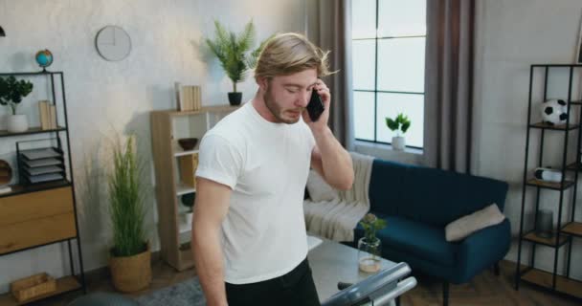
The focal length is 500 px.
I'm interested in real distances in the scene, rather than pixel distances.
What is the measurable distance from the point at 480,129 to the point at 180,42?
8.19 feet

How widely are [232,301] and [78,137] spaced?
2719 millimetres

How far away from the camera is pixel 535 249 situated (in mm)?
3711

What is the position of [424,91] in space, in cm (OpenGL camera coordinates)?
(109, 50, -410)

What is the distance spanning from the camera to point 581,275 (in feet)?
11.6

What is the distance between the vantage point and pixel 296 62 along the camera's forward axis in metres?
1.35

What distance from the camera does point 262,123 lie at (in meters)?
1.46

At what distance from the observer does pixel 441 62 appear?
157 inches

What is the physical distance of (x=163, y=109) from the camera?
4129mm

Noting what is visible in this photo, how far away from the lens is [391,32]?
456cm

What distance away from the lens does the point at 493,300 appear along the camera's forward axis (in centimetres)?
339

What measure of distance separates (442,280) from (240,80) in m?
2.29

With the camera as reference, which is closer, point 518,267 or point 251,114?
point 251,114

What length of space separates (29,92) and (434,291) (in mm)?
3040

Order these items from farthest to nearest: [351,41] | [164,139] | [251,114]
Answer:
[351,41]
[164,139]
[251,114]

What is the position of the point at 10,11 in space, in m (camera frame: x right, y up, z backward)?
(-1.86, 0.94, -3.34)

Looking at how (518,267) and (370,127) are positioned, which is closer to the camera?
(518,267)

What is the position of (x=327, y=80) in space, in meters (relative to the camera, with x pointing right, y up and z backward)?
(0.36, 0.71, -4.95)

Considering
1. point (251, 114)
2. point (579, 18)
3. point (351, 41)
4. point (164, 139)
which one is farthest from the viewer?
point (351, 41)

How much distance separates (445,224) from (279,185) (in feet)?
8.71

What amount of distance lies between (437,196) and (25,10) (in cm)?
322

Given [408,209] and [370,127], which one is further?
[370,127]

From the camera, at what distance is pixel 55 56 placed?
3551 mm
